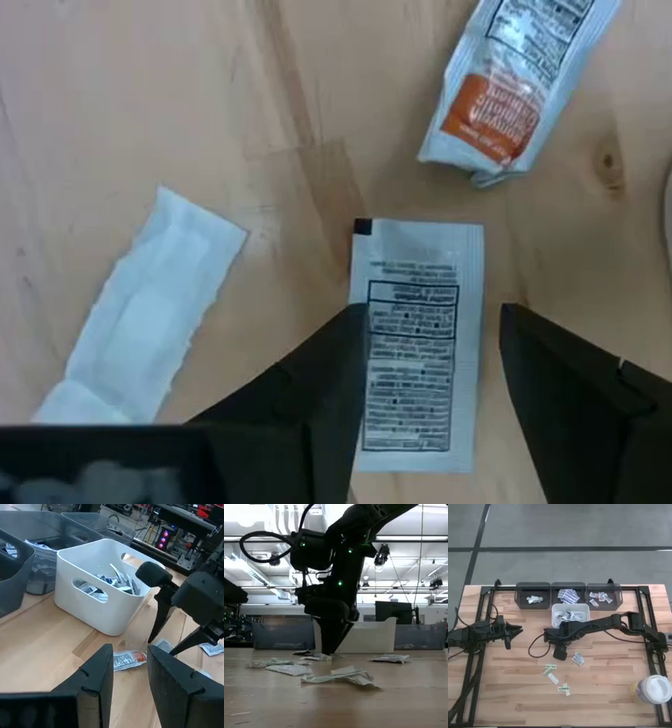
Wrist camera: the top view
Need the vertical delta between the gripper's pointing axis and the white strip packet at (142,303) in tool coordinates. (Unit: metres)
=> Up 0.009 meters
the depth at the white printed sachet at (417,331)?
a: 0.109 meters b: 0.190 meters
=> a
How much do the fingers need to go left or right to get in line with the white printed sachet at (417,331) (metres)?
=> Left 0.007 meters
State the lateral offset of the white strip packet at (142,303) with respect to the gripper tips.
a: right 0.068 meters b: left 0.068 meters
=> b
